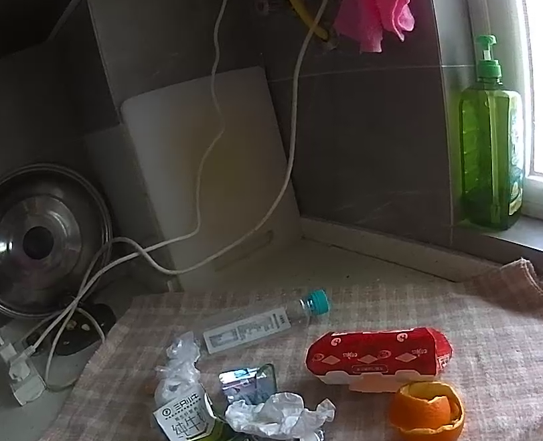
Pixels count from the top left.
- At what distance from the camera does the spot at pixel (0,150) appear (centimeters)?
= 67.6
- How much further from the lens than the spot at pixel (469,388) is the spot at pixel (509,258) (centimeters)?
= 15.4
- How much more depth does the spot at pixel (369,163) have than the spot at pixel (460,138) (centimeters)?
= 10.8
